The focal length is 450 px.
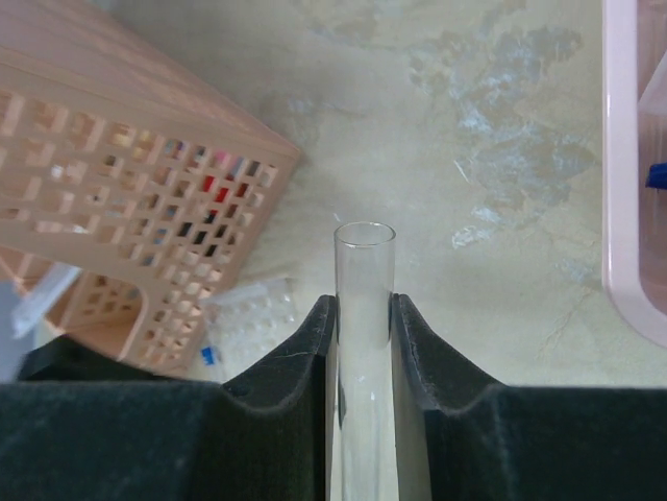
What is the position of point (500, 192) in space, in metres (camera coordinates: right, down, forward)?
(0.125, -0.043, 0.330)

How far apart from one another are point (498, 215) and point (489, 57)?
0.119m

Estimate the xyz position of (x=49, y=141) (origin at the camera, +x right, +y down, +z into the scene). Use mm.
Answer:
(-146, -56, 246)

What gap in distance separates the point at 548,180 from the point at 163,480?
33.4 cm

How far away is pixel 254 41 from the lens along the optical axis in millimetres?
442

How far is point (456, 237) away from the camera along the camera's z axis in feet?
1.134

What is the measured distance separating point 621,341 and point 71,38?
1.369 ft

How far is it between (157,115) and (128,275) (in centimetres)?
12.5

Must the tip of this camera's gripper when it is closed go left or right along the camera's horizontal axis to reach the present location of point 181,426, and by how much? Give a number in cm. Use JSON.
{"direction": "left", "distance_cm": 2.2}

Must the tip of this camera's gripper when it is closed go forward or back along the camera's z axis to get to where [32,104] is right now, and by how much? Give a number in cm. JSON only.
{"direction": "forward", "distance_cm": 8.0}

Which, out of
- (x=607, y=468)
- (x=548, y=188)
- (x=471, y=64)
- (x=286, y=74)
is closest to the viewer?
(x=607, y=468)

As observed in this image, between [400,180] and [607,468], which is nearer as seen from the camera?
[607,468]

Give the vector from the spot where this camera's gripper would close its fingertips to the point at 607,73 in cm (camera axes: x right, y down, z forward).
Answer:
(9.9, -8.9, 2.4)

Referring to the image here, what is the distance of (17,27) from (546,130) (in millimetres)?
329

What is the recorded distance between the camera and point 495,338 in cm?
33.1

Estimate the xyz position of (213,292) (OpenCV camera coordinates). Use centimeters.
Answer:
(-11.4, 4.0, 44.2)

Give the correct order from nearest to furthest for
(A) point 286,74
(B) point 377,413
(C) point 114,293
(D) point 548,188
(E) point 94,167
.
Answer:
1. (B) point 377,413
2. (E) point 94,167
3. (D) point 548,188
4. (A) point 286,74
5. (C) point 114,293

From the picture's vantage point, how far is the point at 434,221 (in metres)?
0.355

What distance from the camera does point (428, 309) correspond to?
0.357 m

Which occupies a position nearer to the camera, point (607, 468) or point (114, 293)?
point (607, 468)

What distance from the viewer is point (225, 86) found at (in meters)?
0.460

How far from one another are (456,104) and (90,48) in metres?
0.261

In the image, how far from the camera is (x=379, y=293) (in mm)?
145

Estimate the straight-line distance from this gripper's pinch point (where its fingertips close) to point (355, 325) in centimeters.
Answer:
0.8

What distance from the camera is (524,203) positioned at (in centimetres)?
32.1

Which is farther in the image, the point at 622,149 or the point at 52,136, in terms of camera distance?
the point at 52,136

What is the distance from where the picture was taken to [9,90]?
0.219 m
